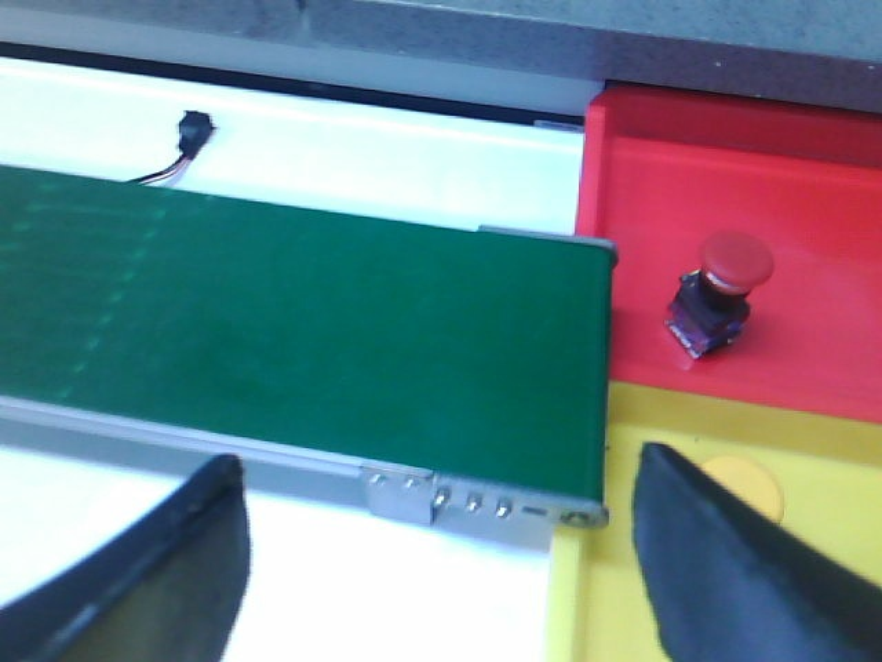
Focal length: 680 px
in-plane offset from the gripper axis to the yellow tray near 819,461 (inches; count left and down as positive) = -8.2, 5.4
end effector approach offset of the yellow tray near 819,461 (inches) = 9.1
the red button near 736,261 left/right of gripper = right
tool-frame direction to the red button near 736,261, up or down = down
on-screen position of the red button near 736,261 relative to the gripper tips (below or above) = above
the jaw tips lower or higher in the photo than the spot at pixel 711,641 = higher
